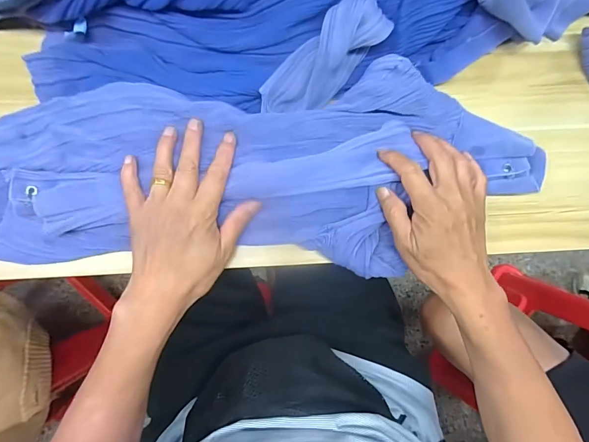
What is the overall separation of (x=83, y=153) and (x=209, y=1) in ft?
0.633

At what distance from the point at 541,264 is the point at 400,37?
107.9 centimetres

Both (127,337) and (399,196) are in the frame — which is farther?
(399,196)

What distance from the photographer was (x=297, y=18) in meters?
0.337

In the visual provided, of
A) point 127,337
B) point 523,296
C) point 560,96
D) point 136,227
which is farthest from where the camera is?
point 523,296

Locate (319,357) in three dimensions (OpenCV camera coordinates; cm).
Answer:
(3.1, 16.5, 43.0)

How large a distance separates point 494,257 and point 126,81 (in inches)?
44.91

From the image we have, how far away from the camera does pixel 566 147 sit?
0.420 m

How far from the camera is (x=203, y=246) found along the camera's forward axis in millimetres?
345

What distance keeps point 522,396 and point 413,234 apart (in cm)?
18.2

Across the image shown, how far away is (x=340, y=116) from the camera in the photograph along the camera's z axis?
1.207ft

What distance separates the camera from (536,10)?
1.231 ft

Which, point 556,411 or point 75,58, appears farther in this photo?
point 75,58

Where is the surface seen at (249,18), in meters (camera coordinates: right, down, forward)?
(-0.044, -0.197, 0.345)

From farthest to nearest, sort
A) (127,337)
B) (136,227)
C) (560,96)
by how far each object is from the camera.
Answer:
(560,96), (136,227), (127,337)

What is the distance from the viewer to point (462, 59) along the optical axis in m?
0.401

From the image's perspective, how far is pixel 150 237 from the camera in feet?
1.142

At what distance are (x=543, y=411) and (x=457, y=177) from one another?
0.765ft

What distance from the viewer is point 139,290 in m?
0.329

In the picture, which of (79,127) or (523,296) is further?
(523,296)

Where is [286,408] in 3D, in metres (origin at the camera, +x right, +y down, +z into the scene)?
(-0.009, 0.193, 0.366)

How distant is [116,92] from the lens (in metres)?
0.367

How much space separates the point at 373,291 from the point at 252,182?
0.902 feet
